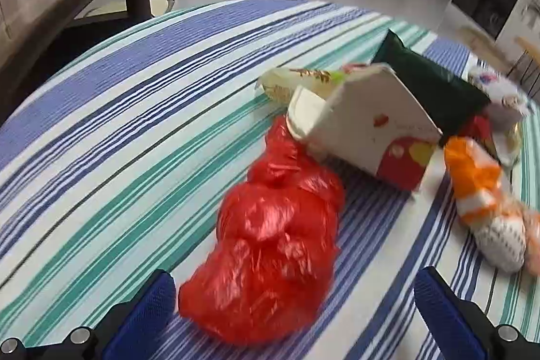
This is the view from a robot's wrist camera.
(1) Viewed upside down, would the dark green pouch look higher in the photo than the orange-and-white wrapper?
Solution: no
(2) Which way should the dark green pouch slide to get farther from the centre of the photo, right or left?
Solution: right
